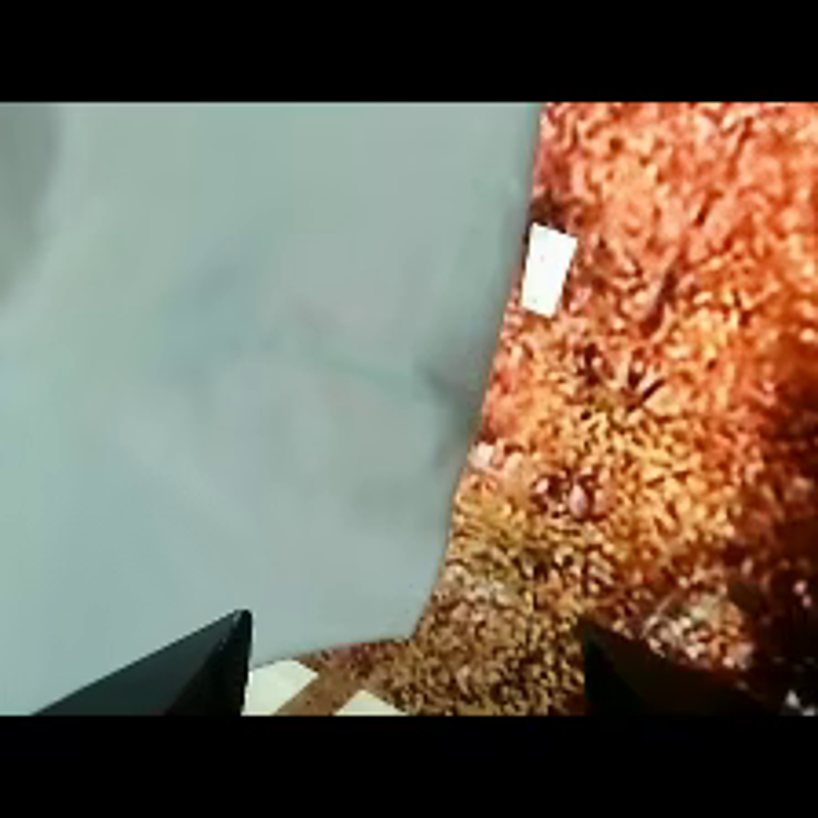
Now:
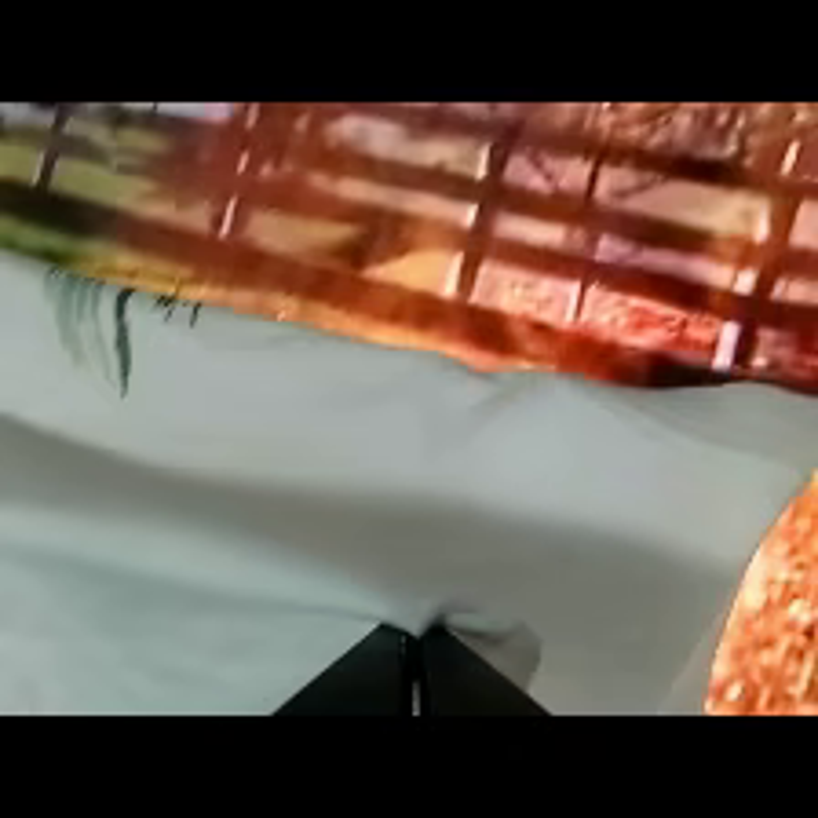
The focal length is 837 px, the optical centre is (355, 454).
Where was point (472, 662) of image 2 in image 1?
on the gripper
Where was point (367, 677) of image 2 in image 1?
on the gripper
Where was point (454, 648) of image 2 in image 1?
on the gripper
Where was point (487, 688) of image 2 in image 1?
on the gripper
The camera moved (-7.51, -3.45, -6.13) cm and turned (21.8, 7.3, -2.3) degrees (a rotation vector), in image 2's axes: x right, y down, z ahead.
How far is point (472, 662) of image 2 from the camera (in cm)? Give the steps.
Same point in image 1: it moves with the camera, so can't triangulate
Depth ≈ 15.9 cm
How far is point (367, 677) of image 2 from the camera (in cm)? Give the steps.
Same point in image 1: it moves with the camera, so can't triangulate
Depth ≈ 15.1 cm
